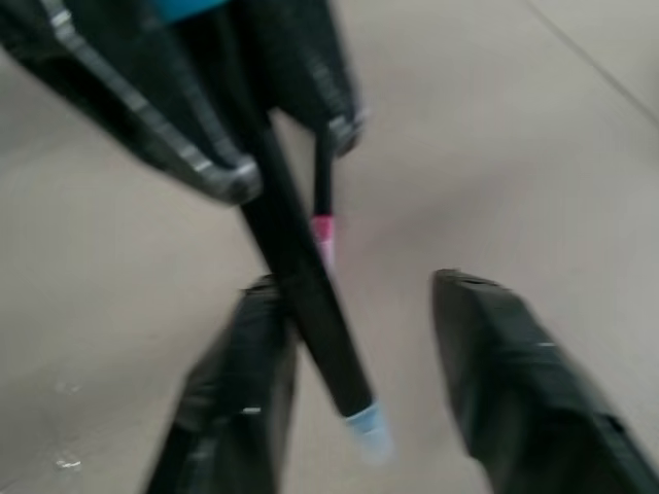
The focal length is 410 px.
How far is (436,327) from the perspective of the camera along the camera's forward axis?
0.092m

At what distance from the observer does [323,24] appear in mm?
57

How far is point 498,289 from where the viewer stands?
76 mm

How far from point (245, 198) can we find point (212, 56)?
2.1 cm

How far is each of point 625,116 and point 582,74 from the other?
0.115ft

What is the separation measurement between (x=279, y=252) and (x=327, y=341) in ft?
0.069

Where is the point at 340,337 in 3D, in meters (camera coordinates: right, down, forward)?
(0.003, 0.017, 0.079)

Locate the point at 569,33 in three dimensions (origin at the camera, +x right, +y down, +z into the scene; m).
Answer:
(0.148, -0.131, 0.245)

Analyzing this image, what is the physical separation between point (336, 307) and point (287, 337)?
11 millimetres

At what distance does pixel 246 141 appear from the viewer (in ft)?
0.198

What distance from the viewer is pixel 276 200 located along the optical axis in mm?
65

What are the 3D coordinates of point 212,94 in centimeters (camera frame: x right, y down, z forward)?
(-1.6, -2.1, 5.5)

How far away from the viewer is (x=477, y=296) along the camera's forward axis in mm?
75

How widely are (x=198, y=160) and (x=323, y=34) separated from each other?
0.025 m

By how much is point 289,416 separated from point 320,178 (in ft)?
0.417

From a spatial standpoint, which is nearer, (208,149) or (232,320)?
(208,149)

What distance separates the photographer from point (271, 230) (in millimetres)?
67

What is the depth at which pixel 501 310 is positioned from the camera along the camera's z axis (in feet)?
0.229

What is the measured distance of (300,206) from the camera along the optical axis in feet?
0.224
